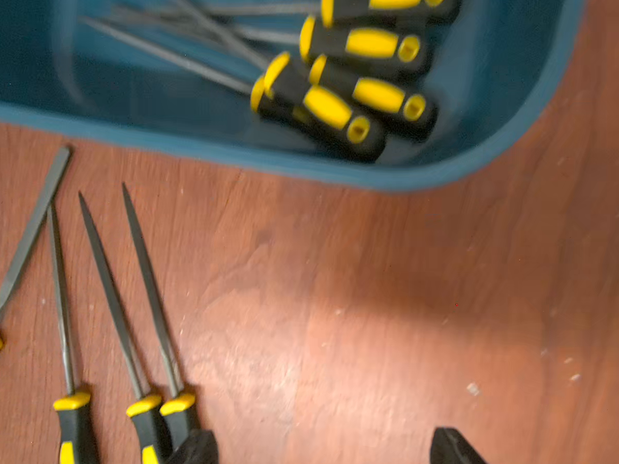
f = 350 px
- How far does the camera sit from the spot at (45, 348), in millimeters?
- Estimated at 214 mm.
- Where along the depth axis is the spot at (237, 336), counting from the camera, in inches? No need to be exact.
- Its depth is about 8 in.
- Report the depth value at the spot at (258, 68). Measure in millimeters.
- Looks like 185 mm.
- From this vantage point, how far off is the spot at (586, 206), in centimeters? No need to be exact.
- Looks like 16 cm.
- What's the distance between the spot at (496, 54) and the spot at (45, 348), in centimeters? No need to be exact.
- Somewhere around 28 cm.
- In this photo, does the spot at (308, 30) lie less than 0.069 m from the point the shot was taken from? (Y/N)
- N
